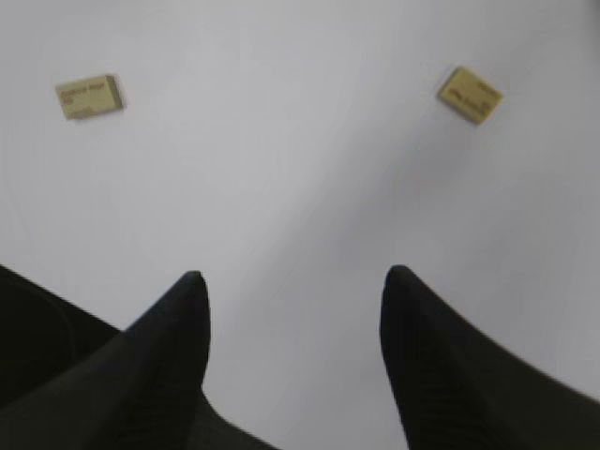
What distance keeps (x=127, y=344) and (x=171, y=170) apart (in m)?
0.224

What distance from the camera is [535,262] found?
31.3cm

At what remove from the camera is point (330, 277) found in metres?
0.316

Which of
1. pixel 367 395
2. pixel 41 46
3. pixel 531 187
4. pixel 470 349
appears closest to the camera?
pixel 470 349

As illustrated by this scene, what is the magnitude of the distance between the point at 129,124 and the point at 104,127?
1.6cm

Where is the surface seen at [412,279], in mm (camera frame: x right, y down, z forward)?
(26, 17, 110)

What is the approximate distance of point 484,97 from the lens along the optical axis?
0.901 ft

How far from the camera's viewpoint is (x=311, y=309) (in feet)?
1.059

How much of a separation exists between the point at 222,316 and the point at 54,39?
204 millimetres

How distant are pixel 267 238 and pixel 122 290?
0.352 ft

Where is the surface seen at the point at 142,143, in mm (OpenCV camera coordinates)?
(-100, -40, 291)

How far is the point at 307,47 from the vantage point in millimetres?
276

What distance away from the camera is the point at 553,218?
30.6 cm

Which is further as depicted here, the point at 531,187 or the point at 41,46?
the point at 531,187

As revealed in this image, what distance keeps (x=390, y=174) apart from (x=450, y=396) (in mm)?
229

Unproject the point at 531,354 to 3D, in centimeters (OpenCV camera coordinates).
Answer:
(16.4, 10.6, 33.3)

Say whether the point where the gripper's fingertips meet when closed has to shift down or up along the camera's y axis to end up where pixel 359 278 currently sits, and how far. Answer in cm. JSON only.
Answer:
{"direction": "down", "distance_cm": 2.4}

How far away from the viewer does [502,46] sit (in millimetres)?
277

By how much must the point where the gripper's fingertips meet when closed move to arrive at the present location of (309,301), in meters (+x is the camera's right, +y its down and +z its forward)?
(0.007, 0.040, 0.200)

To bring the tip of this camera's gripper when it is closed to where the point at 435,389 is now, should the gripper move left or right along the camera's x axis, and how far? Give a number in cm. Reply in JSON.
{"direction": "right", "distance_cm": 2.5}

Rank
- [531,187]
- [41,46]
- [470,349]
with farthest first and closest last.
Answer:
[531,187]
[41,46]
[470,349]

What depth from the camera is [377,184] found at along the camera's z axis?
299 mm

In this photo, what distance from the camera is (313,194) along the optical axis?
300mm

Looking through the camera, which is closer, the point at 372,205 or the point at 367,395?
the point at 372,205

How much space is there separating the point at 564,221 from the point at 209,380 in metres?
0.270

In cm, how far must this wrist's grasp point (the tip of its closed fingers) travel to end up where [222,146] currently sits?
18.9
